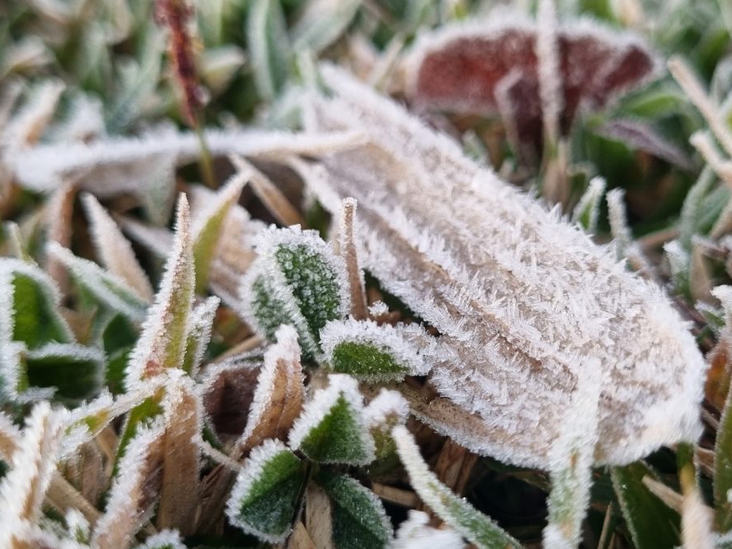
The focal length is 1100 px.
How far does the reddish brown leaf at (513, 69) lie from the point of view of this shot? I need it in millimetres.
Roughly 162 millimetres
